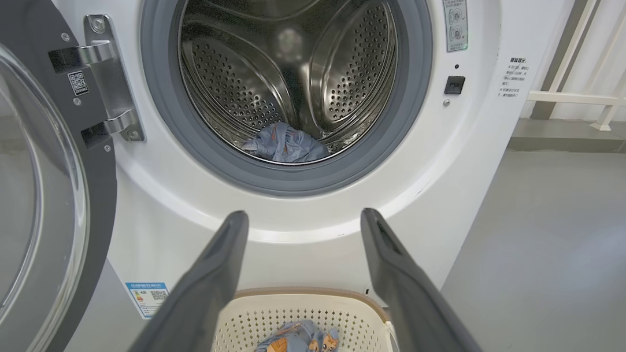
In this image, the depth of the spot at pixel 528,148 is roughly 1214 mm.
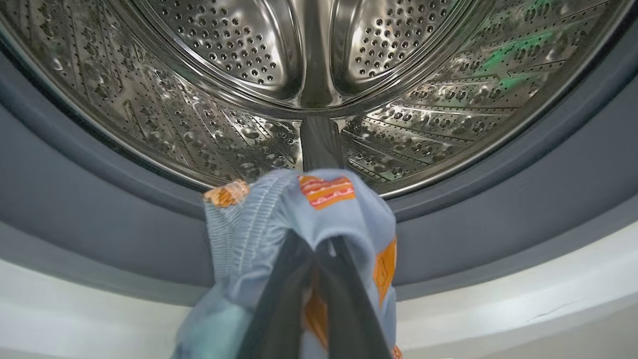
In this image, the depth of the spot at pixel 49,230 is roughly 123 mm.
